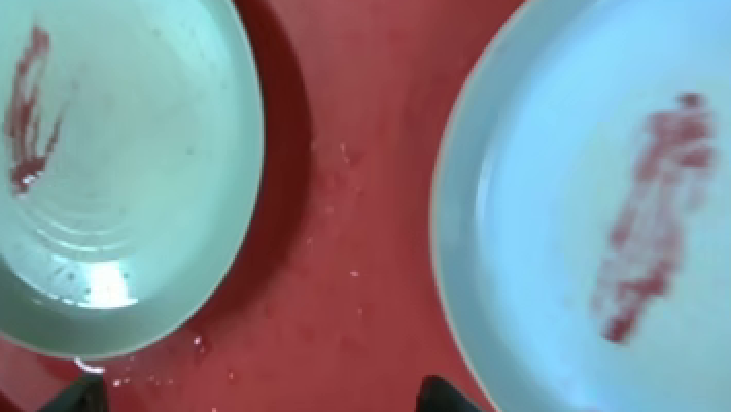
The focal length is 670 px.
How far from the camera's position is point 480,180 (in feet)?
0.701

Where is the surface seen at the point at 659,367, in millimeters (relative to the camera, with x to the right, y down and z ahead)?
(87, 48, 219)

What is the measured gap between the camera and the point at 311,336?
0.252 meters

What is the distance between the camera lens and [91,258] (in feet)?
0.892

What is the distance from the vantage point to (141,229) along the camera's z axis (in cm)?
26.4

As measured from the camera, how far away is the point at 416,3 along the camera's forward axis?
226 mm

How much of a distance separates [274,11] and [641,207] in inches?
5.36

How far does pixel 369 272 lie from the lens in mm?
243

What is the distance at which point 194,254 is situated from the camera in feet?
0.839

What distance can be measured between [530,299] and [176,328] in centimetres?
13.7

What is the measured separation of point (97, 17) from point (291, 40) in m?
0.085

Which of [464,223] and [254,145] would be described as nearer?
[464,223]

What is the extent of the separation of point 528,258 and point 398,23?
0.088 m

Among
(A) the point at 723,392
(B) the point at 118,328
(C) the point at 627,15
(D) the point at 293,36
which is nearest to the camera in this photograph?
(C) the point at 627,15

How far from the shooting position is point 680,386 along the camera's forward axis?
0.719 feet

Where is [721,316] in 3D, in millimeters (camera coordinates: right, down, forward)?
(101, 31, 212)

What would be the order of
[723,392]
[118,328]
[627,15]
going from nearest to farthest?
[627,15] < [723,392] < [118,328]

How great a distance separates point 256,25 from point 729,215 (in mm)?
161

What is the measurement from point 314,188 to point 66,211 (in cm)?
11.2

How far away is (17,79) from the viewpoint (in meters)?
0.270

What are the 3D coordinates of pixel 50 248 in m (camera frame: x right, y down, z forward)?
(-0.138, 0.019, 0.277)

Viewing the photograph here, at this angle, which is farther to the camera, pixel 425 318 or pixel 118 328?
pixel 118 328

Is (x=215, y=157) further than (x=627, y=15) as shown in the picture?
Yes
